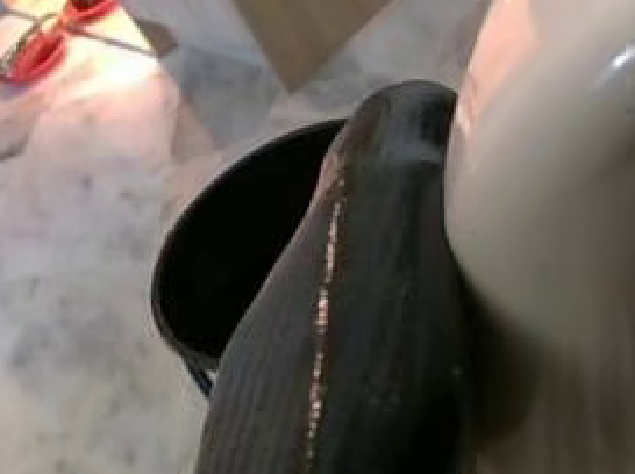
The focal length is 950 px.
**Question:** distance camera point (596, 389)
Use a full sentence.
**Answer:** The estimated depth of point (596, 389) from the camera is 2.7 in.

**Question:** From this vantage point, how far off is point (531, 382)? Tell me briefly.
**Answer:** Along the camera's viewing axis, point (531, 382) is 2.8 in out.

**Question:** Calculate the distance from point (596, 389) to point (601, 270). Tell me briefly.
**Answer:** The 3D distance between point (596, 389) and point (601, 270) comes to 0.5 in.

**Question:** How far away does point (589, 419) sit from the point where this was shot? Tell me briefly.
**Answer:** The depth at point (589, 419) is 2.9 in.

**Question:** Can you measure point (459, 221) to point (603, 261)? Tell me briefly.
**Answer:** From point (459, 221) to point (603, 261) it is 0.4 in.

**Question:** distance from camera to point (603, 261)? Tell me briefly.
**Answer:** The image puts point (603, 261) at a depth of 2.4 in.

